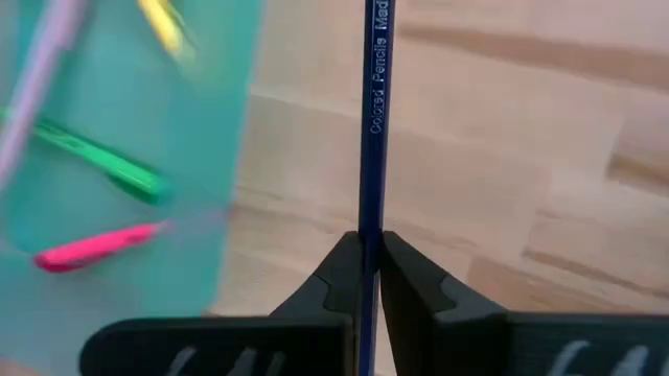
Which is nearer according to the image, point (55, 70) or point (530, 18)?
point (530, 18)

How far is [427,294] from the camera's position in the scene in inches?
2.59

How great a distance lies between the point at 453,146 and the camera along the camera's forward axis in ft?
0.57

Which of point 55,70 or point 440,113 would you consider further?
point 55,70

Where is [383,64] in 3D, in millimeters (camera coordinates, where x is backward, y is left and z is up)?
(-86, -11, 32)

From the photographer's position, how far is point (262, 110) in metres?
0.19

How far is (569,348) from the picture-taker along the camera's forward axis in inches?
1.38

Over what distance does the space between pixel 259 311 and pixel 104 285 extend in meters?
0.11

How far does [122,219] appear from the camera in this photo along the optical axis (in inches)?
8.62

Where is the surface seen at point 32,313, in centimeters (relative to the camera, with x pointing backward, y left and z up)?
(-24.3, 22.4, -9.1)

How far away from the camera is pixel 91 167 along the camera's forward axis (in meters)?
0.22

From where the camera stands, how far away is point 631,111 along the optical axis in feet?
0.51

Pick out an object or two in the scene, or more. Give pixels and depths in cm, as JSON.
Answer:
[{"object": "pale pink-white pen", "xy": [38, 85], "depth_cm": 20.9}, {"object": "yellow pen", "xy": [162, 24], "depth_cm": 18.7}, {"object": "magenta pink pen", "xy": [94, 248], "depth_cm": 21.4}, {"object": "green pen", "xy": [110, 166], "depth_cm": 20.3}, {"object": "teal tray", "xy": [209, 124], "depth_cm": 20.1}, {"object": "pale wooden table", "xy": [502, 179], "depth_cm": 17.0}]

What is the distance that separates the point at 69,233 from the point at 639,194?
334 mm

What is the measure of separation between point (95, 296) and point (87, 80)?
0.473ft

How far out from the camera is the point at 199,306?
0.703ft

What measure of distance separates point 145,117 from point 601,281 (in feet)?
0.88

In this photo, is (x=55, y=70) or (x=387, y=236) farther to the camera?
(x=55, y=70)
